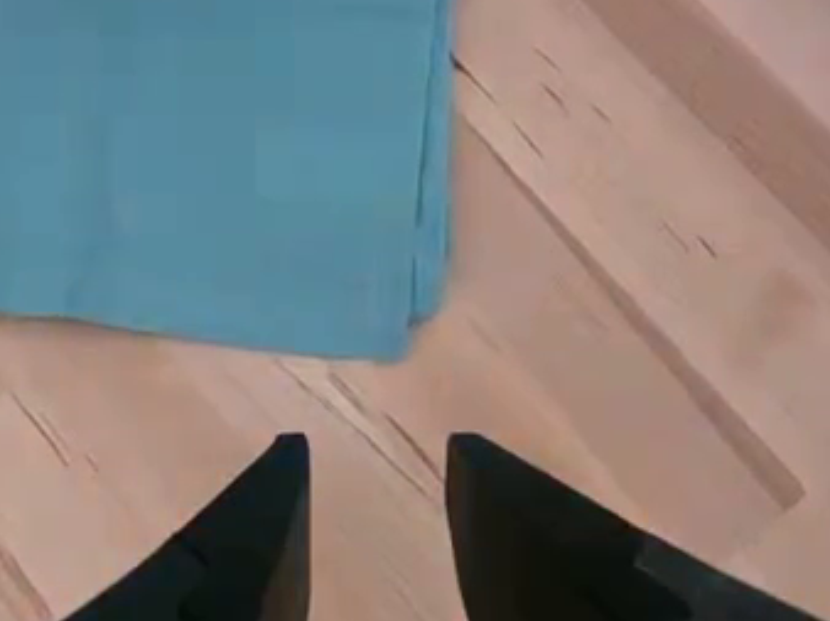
Query: Need to align with the napkin at 163,101: what's my horizontal and vertical correction in cm? No need to be exact. Don't use digits.
Result: Six centimetres left, three centimetres up.
Query: Along the approach direction, how far must the gripper still advance to reach the napkin at 163,101 in cm? No need to be exact. Don't use digits.
Result: Twenty-one centimetres.
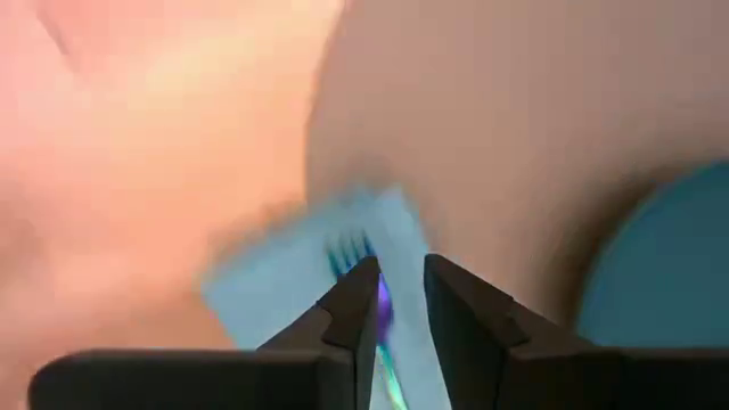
Query: Along the approach direction, how far must the gripper still advance to reach the blue-handled fork at 350,253 in cm? No need to be exact. Don't use digits.
Result: Eight centimetres.
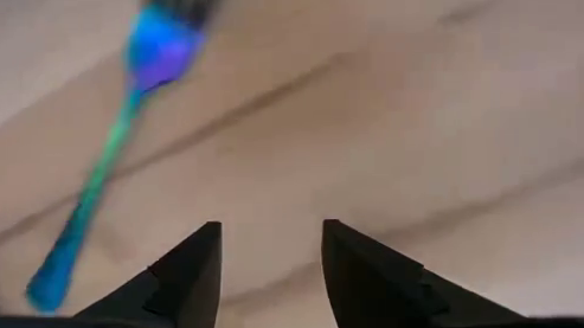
Query: Along the approach direction, how far must the gripper still advance to reach the fork at 119,135 in cm? No need to be exact. Don't use digits.
Result: Seven centimetres.
